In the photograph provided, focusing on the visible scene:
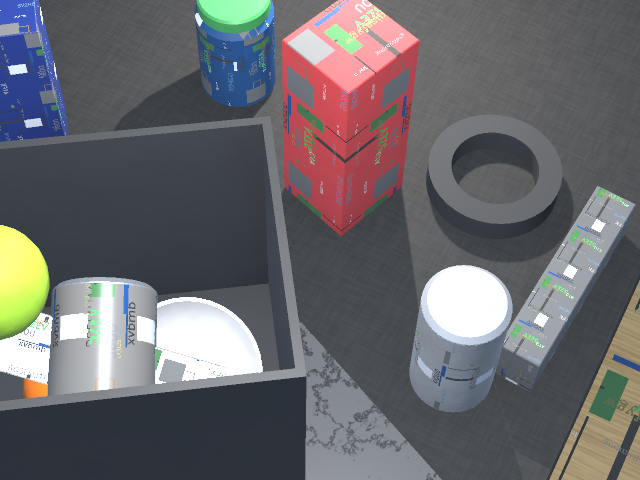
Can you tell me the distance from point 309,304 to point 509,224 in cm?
18.2

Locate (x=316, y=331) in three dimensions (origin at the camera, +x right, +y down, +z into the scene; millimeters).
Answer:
(-3, 75, 1033)

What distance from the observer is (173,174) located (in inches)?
35.60

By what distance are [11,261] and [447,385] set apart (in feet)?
1.12

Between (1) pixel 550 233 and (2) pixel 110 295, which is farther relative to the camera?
(1) pixel 550 233

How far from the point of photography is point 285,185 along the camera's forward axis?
110.4cm

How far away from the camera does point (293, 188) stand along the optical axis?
3.593 feet

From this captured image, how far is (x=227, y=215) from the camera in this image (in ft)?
3.14

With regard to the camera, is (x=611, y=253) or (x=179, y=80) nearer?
(x=611, y=253)

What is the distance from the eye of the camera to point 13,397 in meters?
0.99

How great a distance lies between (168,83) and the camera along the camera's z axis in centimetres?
116.9

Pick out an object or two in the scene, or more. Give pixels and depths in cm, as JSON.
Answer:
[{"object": "can", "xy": [102, 335], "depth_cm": 85.5}]

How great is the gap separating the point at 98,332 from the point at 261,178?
0.17m

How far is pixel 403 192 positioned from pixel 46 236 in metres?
0.32

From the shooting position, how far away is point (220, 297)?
104.4 centimetres

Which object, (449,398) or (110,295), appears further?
(449,398)

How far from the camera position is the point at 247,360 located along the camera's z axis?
964mm

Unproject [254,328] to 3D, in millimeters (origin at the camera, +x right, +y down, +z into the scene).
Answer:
(-53, 72, 1029)
